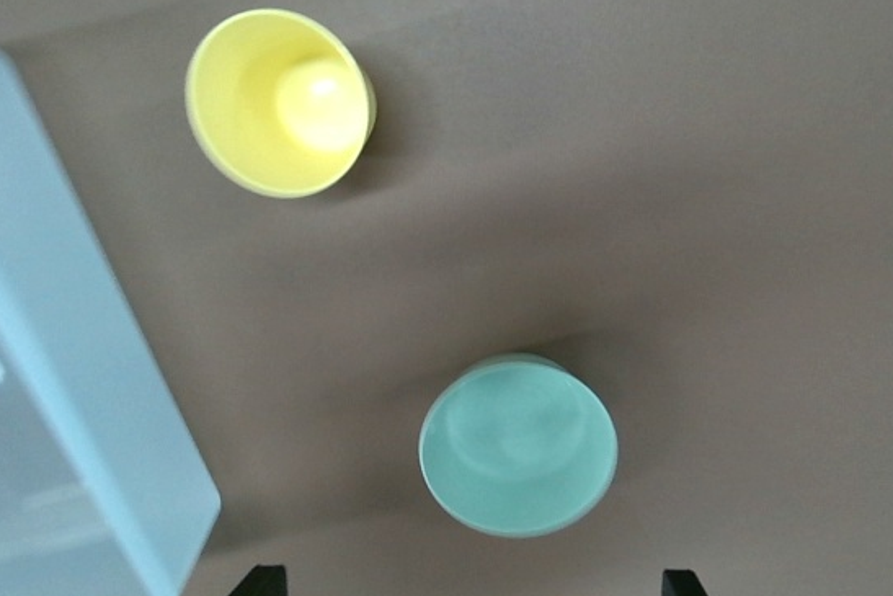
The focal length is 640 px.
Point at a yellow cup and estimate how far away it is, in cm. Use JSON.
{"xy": [278, 95], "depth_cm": 34.5}
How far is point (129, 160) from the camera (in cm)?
35.7
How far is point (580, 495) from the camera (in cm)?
41.0
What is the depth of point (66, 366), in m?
0.315
